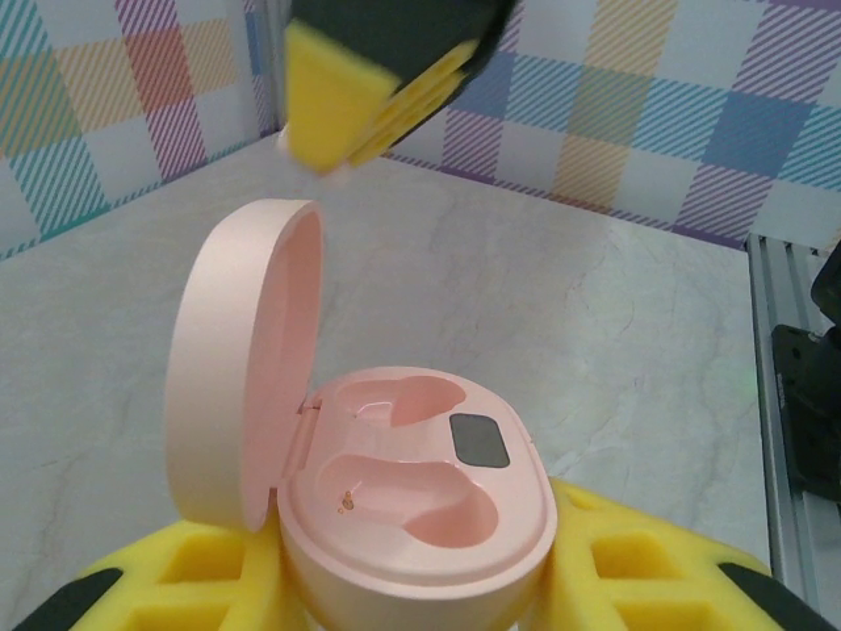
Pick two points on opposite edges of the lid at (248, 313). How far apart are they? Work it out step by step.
Real span ≈ 4.1 cm
Edges: (212, 524), (269, 200)
Span in pixels = √((269 - 212)² + (524 - 200)²) = 329 px
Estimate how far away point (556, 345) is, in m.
0.473
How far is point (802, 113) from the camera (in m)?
0.583
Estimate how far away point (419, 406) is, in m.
0.102
